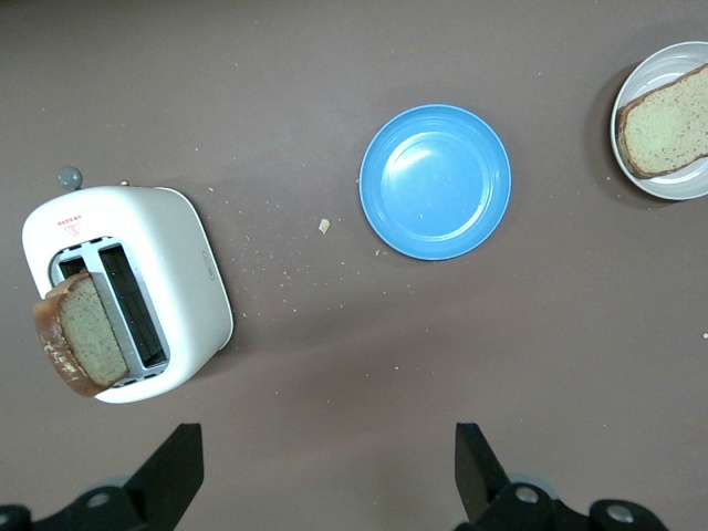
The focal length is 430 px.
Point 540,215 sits 58.9 cm from the camera.
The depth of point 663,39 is 56.2 cm.
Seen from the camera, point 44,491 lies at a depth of 62.4 cm.
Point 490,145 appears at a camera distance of 55.6 cm.
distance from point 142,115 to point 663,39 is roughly 69.2 cm
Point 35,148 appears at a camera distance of 55.6 cm.
